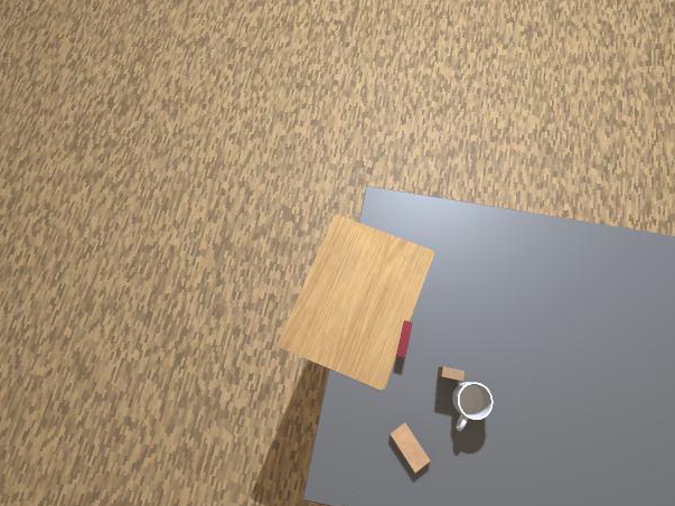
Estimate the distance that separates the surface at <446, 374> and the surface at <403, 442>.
180 millimeters.

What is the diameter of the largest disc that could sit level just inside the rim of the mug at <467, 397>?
67 millimeters.

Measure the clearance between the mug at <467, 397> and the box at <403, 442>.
85 millimeters.

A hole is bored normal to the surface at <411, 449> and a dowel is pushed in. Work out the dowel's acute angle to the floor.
90°.

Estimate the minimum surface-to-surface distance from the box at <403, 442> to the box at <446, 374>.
122 millimeters.

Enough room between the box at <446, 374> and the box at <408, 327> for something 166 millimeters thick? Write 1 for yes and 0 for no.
0

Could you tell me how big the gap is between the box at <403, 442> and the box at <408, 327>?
135 millimeters.

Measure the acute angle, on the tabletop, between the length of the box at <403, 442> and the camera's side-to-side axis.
56°.

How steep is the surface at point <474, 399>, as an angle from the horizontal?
0°.

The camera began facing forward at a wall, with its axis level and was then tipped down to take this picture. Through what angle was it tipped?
75°.

